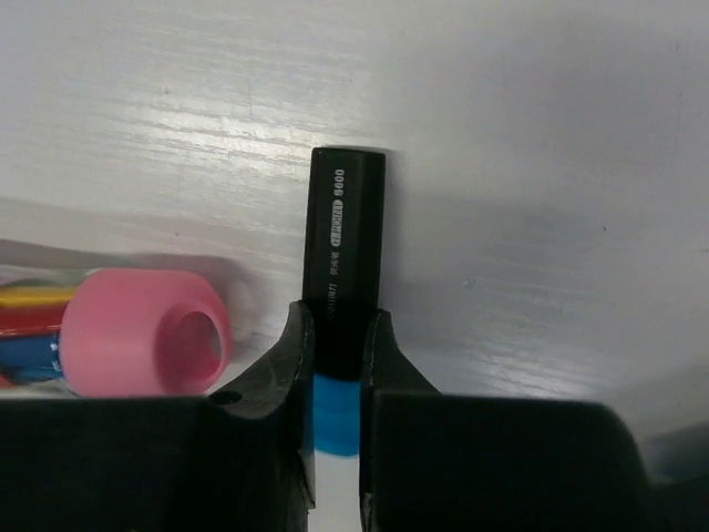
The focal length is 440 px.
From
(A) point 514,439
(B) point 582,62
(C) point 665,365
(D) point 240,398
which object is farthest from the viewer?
(C) point 665,365

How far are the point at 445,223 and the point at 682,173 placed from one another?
7.4 centimetres

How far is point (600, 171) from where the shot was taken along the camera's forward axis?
0.441ft

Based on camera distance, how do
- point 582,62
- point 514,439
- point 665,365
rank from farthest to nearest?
point 665,365 → point 582,62 → point 514,439

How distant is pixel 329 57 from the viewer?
132 millimetres

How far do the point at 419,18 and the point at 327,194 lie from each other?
0.058 metres

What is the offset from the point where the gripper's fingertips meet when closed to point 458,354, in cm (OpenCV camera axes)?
(4.0, 1.4, 0.7)

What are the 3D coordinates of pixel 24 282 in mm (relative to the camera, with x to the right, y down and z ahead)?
(-107, 6, 136)

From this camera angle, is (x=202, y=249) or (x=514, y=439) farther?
(x=202, y=249)

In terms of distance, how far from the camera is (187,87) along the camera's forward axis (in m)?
0.138

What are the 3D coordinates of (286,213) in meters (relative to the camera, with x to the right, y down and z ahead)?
(-0.026, -0.017, 0.147)

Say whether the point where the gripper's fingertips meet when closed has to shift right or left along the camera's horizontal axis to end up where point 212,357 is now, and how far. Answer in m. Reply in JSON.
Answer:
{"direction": "left", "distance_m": 0.044}

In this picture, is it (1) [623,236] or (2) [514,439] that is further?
(1) [623,236]

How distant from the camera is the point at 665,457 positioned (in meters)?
0.161

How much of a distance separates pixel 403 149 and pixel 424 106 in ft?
0.046

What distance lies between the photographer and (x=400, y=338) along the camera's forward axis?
15.6cm

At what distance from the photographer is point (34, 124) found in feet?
0.476

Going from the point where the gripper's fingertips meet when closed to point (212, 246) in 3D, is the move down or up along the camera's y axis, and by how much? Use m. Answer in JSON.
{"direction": "up", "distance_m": 0.025}

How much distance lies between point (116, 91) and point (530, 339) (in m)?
0.162

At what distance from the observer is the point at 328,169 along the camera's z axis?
13.2cm

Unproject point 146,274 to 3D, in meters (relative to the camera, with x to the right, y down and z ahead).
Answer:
(-0.068, 0.004, 0.134)

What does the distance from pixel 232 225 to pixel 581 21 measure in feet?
0.408

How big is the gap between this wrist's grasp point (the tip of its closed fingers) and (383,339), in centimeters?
4.0

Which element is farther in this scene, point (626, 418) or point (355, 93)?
point (626, 418)

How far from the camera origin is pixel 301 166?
0.142m

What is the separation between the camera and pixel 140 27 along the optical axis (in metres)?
0.134

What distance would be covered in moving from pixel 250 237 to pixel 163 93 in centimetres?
5.4
